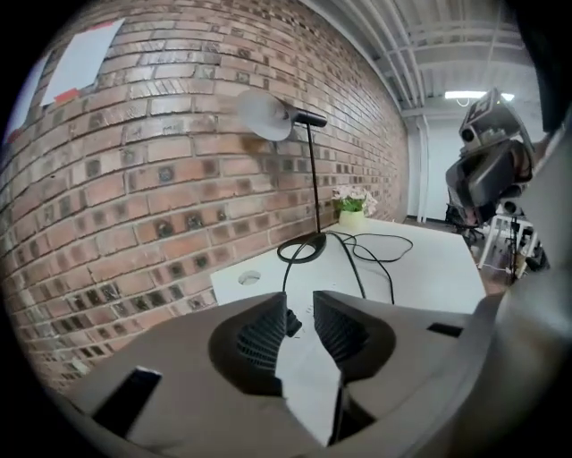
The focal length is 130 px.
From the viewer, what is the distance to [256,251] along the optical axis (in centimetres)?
42.3

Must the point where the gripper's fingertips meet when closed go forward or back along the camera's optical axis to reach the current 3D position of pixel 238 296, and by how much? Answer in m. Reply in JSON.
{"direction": "forward", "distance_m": 0.148}

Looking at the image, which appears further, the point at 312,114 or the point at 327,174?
the point at 327,174

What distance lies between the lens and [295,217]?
50.9cm

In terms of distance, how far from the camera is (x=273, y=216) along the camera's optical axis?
44.7 centimetres

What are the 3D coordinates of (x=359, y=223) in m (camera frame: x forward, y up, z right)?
(0.597, 0.006, 0.301)

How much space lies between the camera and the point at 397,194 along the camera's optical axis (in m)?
1.680

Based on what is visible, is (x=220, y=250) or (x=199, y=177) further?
(x=220, y=250)

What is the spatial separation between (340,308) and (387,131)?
1832 mm

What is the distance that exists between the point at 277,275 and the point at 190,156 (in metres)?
0.367

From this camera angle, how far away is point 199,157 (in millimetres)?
273

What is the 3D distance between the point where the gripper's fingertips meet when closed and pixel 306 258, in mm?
265

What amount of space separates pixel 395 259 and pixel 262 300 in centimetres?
39.4

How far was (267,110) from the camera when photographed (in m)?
0.275

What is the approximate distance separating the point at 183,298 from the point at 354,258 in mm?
504

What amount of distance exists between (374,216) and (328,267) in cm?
95.3

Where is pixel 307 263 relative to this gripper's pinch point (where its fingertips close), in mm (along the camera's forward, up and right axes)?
(259, -56, 25)

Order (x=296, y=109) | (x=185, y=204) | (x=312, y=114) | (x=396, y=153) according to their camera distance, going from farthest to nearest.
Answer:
(x=396, y=153) → (x=312, y=114) → (x=296, y=109) → (x=185, y=204)

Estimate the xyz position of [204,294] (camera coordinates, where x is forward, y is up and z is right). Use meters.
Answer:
(0.327, -0.207, -0.267)

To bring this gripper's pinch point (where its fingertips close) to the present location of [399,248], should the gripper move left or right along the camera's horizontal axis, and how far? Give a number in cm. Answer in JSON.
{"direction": "right", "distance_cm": 34.0}

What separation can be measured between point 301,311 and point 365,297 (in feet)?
0.419

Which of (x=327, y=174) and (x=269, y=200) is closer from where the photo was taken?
(x=269, y=200)

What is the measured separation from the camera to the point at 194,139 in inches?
9.95

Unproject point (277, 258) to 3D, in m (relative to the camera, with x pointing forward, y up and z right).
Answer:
(0.407, -0.103, -0.054)

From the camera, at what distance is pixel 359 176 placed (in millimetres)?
801

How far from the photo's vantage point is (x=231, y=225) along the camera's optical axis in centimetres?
35.8

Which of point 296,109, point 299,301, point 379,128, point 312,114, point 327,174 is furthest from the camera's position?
point 379,128
